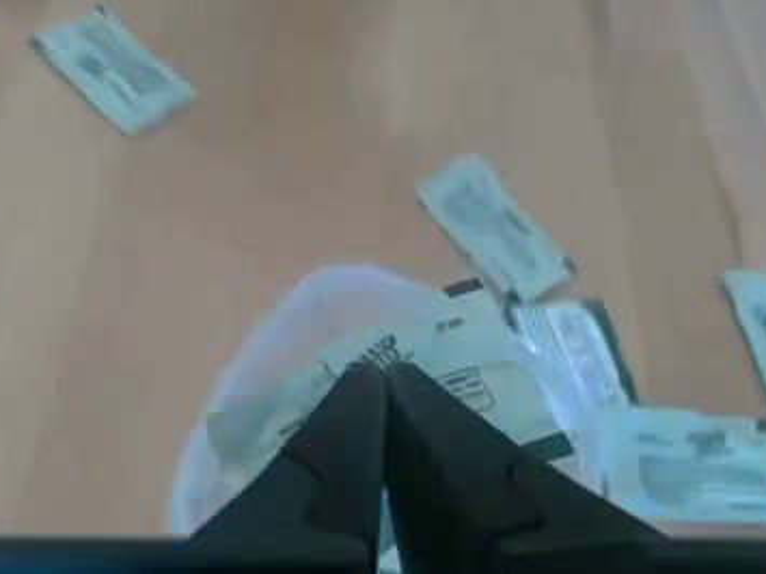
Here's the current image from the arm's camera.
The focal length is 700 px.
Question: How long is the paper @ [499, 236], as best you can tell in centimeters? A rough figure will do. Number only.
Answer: 6

